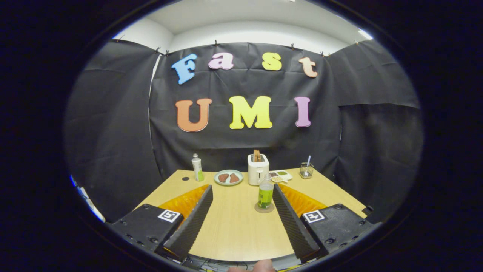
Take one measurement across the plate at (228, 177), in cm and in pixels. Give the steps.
Physical size ≈ 19.5 cm
Edges: (213, 177), (243, 177)
Apparent size = 243 - 213 = 30 px
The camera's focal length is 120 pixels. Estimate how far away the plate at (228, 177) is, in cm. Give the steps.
Depth = focal length * physical size / apparent size = 120 * 19.5 / 30 = 78.0 cm
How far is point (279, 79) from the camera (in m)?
0.893
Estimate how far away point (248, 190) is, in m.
0.629
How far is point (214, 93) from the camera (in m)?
0.877
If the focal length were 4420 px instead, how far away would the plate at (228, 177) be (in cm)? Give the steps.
Depth = focal length * physical size / apparent size = 4420 * 19.5 / 30 = 2873.0 cm
